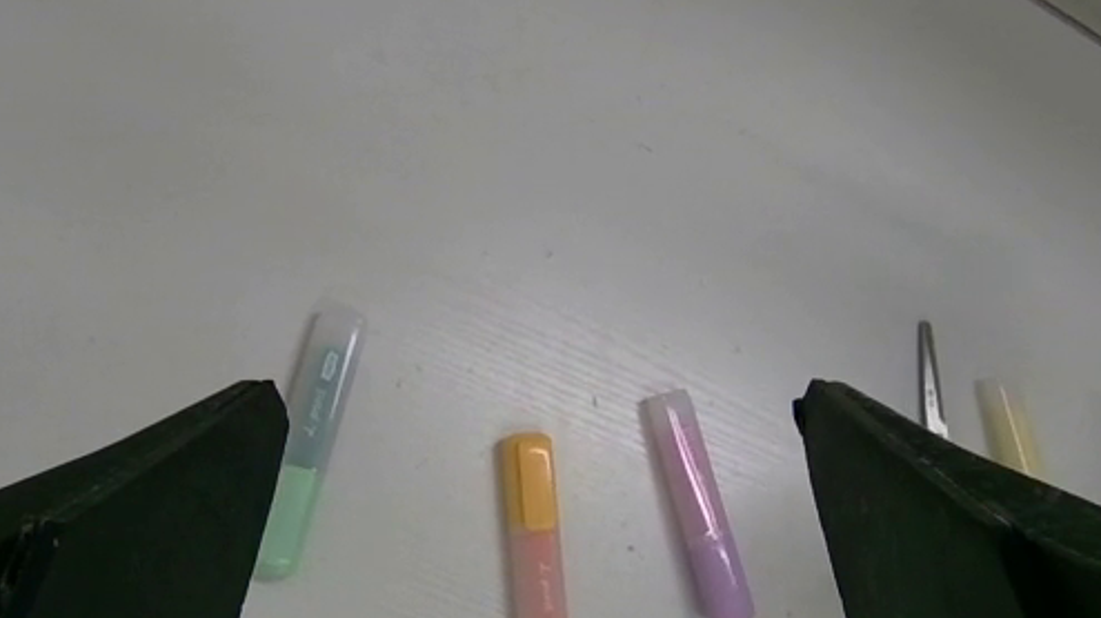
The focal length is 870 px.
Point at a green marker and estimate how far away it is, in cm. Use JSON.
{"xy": [334, 341], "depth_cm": 39.4}
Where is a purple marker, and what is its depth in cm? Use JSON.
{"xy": [726, 601], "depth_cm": 41.5}
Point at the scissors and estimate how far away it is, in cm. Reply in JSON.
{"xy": [928, 392], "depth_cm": 50.8}
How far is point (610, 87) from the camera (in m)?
0.490
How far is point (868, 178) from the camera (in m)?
0.538
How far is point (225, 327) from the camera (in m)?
0.385
